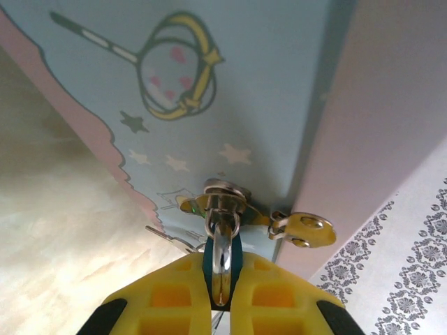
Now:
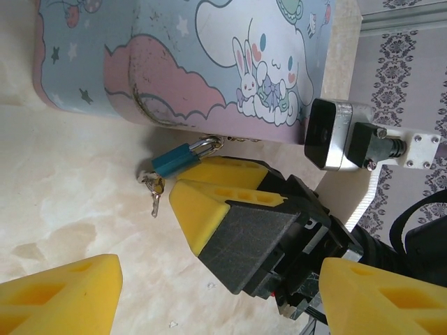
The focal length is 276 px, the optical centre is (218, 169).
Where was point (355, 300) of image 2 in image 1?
on the gripper
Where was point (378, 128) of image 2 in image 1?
moved
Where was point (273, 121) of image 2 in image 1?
moved
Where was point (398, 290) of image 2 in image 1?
on the gripper
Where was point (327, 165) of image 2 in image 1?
moved
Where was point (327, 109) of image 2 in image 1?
moved
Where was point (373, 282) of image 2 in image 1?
on the gripper
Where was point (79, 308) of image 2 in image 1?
on the gripper
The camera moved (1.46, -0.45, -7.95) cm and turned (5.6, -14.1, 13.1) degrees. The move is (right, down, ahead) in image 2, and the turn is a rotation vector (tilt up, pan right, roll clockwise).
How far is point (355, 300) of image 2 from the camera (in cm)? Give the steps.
In image 1: it moves with the camera, so can't triangulate
Estimated depth ≈ 7.2 cm
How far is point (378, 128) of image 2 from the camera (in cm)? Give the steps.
In image 1: it moved, so can't triangulate
Estimated depth ≈ 14.4 cm
